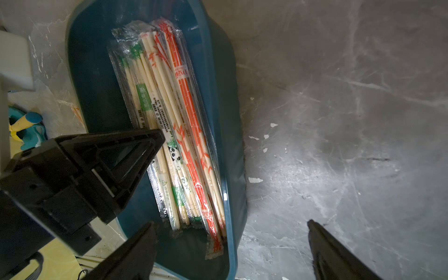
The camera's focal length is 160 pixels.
### what in-plane offset gets the end effector aligned with the shallow teal-blue plastic storage box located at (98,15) in the wrist cam view
(in cm) Answer in JSON. Use signs: + is right and up.
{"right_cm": -11, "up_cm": 12}

### Distance the end effector must still advance to come level with the shallow teal-blue plastic storage box? (in cm) Answer in JSON.
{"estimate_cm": 10}

